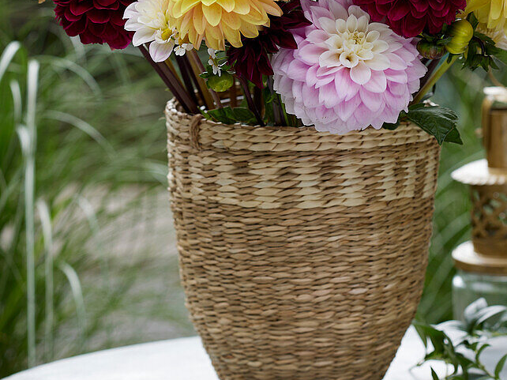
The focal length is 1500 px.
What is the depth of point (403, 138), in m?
1.212
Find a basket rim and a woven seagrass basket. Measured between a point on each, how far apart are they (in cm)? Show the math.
Basket rim: at (300, 130), depth ≈ 118.3 cm
Woven seagrass basket: at (302, 253), depth ≈ 120.9 cm
Offset in the image plane ≈ 10.1 cm
Depth offset = 120.9 - 118.3 = 2.6 cm
Total distance = sqrt(offset in the image plane^2 + depth offset^2) = sqrt(10.1^2 + 2.6^2) = 10.4 cm
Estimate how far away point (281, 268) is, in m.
1.211
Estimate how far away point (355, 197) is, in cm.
120.6
